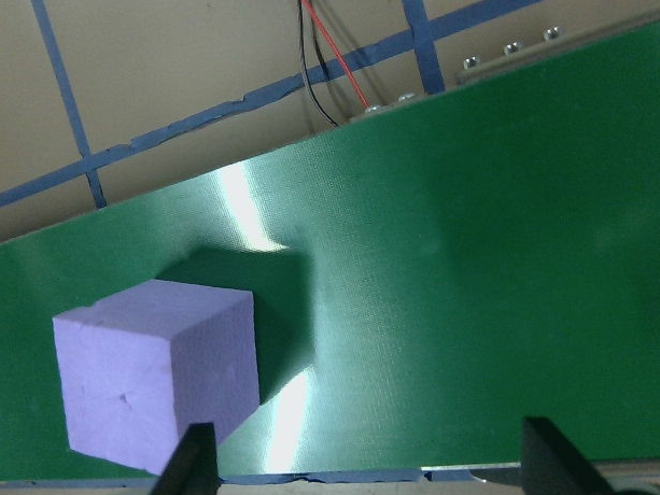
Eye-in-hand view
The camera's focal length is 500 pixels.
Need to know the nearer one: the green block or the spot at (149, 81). I don't see a green block.
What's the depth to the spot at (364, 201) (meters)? 0.205m
